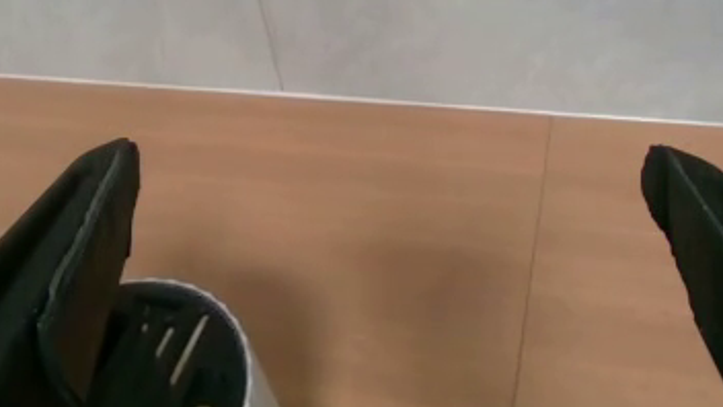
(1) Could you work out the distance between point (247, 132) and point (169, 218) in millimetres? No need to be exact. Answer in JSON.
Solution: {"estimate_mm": 154}
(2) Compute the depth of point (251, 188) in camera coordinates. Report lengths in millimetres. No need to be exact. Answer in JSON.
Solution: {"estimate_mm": 740}
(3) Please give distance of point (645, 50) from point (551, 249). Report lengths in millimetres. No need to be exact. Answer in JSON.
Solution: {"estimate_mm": 224}
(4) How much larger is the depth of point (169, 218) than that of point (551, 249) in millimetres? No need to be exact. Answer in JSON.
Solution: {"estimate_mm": 95}
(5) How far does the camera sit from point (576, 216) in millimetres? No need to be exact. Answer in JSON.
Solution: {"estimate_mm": 652}
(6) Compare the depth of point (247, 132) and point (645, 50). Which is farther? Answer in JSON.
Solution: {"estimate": "point (247, 132)"}
